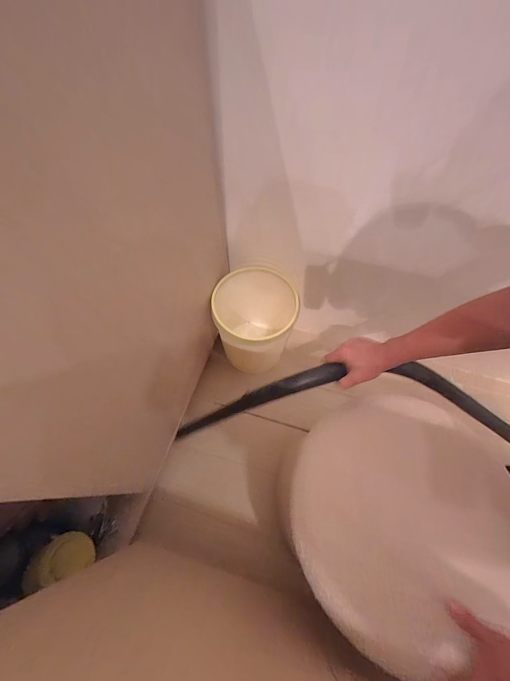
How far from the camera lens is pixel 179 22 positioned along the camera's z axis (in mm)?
408

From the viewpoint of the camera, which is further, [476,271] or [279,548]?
[279,548]

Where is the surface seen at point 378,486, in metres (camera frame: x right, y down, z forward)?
(0.205, 0.242, 0.445)

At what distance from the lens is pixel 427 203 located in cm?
50.3

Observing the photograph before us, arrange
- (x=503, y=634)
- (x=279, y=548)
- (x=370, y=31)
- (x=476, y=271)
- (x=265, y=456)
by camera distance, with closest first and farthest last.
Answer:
(x=370, y=31) → (x=503, y=634) → (x=476, y=271) → (x=279, y=548) → (x=265, y=456)

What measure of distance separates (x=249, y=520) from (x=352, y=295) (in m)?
0.69

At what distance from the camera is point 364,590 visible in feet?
1.23

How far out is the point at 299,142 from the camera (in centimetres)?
44.3

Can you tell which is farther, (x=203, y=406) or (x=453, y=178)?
(x=203, y=406)

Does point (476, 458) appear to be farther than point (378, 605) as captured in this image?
Yes

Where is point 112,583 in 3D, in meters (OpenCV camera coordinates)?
(-0.228, 0.388, 0.426)

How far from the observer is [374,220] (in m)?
0.56

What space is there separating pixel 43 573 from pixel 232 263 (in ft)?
2.44

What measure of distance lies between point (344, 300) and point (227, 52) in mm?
595

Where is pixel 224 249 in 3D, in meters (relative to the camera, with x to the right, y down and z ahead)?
(-0.085, -0.253, 0.743)

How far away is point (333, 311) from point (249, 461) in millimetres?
527

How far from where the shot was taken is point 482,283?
61.5 cm

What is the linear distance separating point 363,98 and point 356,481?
552mm

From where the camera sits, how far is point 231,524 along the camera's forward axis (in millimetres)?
700

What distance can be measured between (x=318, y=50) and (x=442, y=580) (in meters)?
0.66

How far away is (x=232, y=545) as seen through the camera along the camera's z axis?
653mm

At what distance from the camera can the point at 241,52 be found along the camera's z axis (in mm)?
426

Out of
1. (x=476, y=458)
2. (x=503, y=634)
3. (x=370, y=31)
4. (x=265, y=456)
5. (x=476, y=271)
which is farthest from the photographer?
(x=265, y=456)
